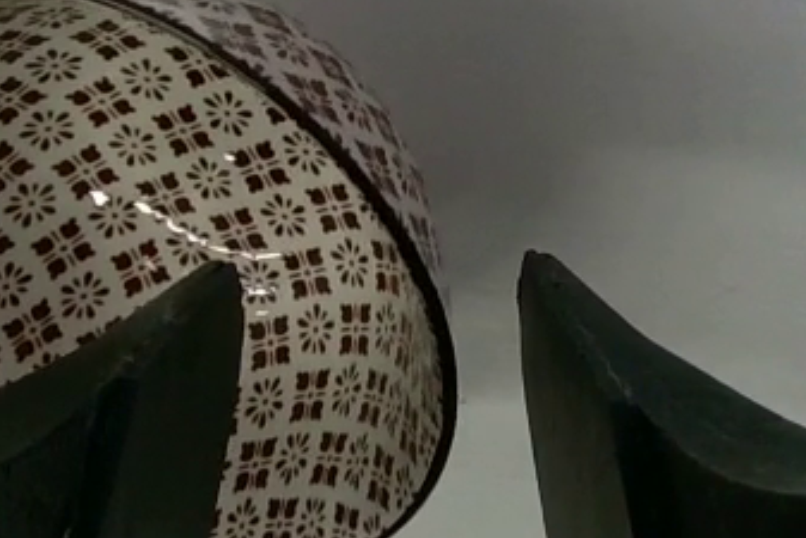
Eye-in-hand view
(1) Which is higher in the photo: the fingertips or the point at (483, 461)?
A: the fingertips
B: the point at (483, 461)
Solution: A
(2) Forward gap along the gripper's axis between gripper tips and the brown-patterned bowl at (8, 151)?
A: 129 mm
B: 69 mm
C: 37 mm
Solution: C
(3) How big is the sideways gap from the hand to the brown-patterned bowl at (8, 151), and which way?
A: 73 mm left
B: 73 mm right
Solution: A
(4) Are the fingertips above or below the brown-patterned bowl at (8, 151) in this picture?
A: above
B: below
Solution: B
